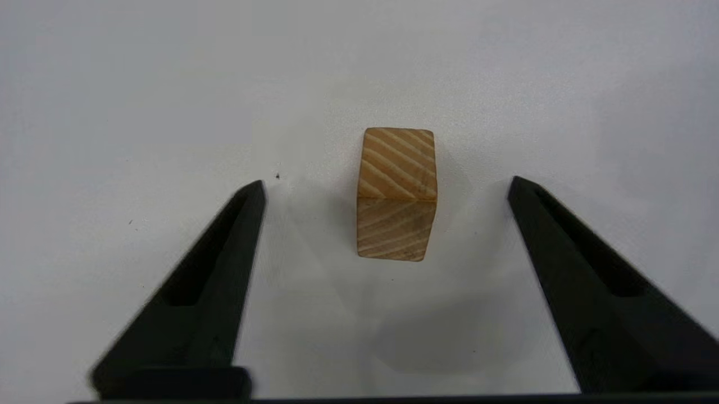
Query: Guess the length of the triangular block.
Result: 1.9in.
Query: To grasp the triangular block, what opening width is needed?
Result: 1.0in.
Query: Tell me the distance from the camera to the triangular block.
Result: 4.4in.
